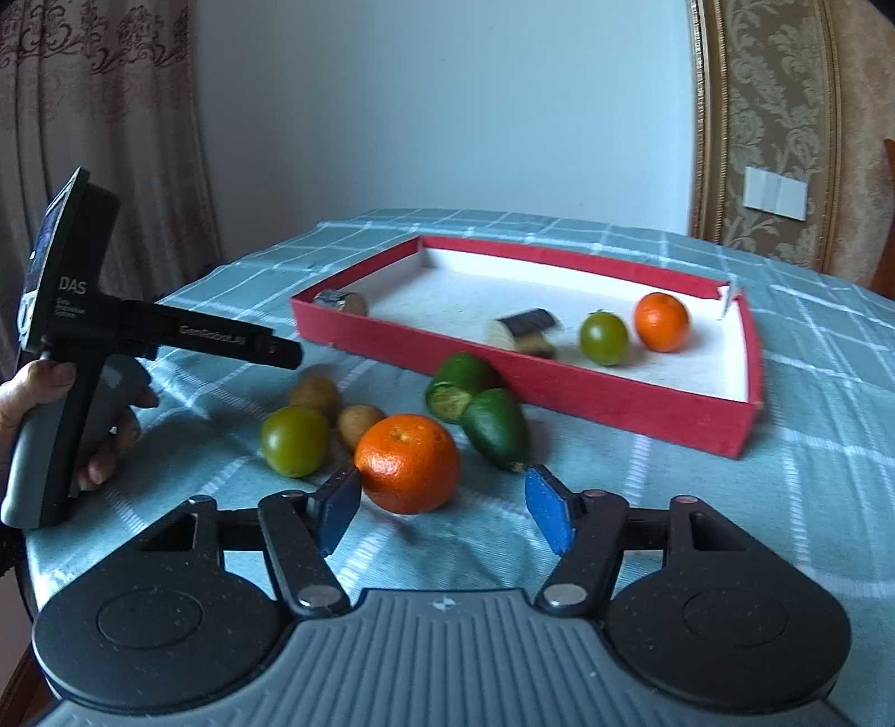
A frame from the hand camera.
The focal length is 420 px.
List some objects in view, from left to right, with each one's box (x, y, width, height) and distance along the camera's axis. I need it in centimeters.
- green round fruit: [261, 405, 68, 73]; 18.2 cm
- brown round fruit: [289, 374, 53, 50]; 22.0 cm
- red white tray: [291, 235, 471, 222]; 35.6 cm
- brown round fruit: [337, 404, 48, 48]; 19.7 cm
- orange fruit: [354, 414, 106, 100]; 15.4 cm
- green round fruit: [579, 311, 50, 55]; 25.0 cm
- orange fruit: [634, 292, 56, 60]; 25.7 cm

